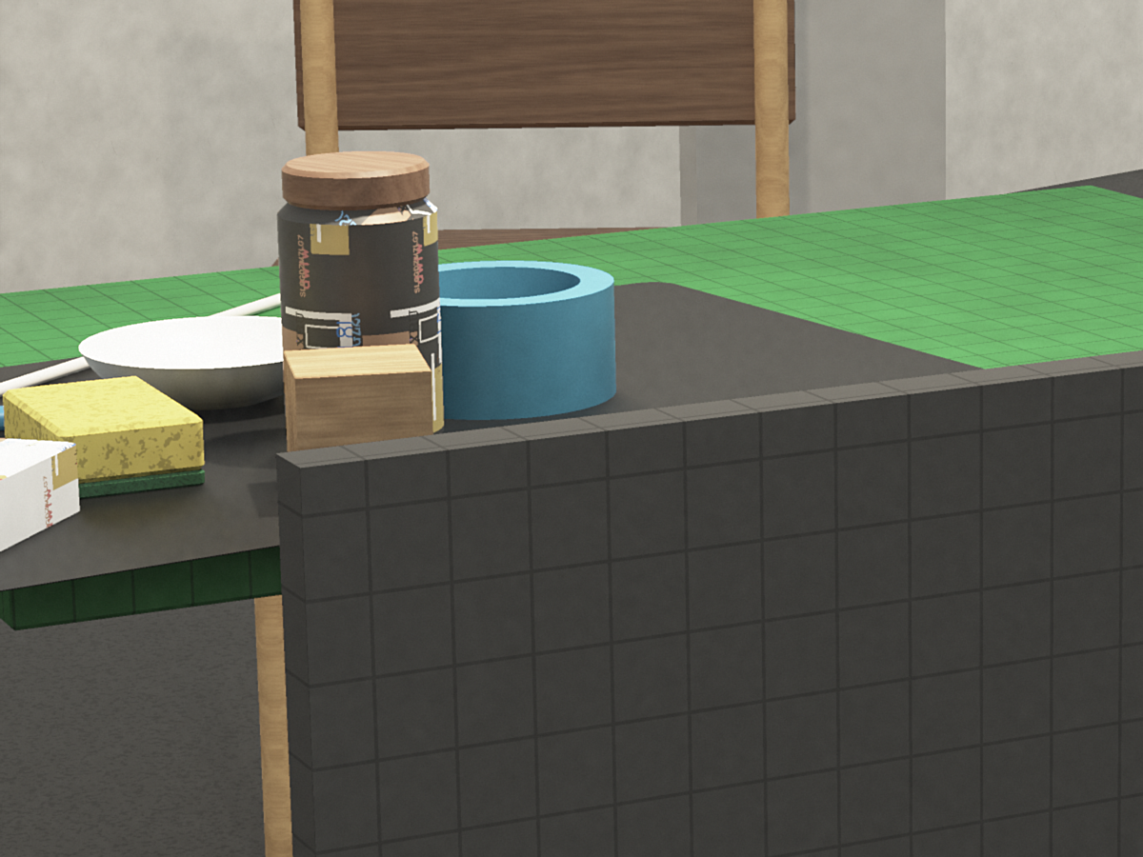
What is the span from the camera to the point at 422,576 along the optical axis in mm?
1075

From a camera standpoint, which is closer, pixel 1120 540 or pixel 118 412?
pixel 1120 540

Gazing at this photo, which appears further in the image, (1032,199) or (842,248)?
(1032,199)

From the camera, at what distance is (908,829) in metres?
1.156

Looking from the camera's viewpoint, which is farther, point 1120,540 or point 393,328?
point 393,328

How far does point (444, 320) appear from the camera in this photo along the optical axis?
5.211ft

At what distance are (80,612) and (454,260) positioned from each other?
58.6 cm

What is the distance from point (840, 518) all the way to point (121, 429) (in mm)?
430

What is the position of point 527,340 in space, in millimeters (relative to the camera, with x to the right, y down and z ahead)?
(-18, -36, 1589)

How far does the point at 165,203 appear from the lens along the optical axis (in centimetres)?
512.6

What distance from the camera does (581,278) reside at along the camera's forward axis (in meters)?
1.639

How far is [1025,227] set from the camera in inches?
79.55

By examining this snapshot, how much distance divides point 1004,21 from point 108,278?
1.748m

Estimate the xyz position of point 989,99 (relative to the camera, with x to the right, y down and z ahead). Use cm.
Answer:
(66.8, -52.7, 616.0)

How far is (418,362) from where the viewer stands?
145.9 cm

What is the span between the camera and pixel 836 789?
1.143 m

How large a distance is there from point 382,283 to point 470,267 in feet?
0.553
